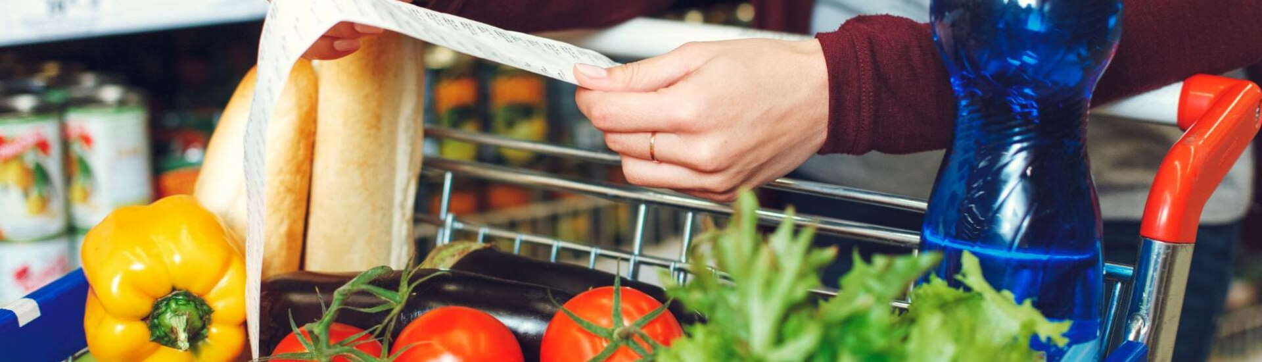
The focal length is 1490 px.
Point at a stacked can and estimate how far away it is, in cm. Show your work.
Pixel: (106, 153)
Edges: (98, 222), (111, 85)
Size in the image = sqrt((111 - 98)**2 + (222 - 85)**2) = 138 px
Real size ~ 10.9 cm
Depth = focal length * real size / size in the image = 1490 * 10.9 / 138 = 117.7 cm
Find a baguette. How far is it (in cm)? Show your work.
Pixel: (367, 156)
Edges: (350, 270), (388, 32)
Size in the image = sqrt((388 - 350)**2 + (270 - 32)**2) = 241 px
Real size ~ 15.5 cm
Depth = focal length * real size / size in the image = 1490 * 15.5 / 241 = 95.8 cm
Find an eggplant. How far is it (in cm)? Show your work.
Pixel: (539, 272)
Edges: (430, 252), (701, 318)
Size in the image = sqrt((701 - 430)**2 + (318 - 252)**2) = 279 px
Real size ~ 17.5 cm
Depth = focal length * real size / size in the image = 1490 * 17.5 / 279 = 93.5 cm
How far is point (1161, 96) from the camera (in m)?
0.851
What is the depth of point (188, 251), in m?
0.864
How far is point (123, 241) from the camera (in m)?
0.865
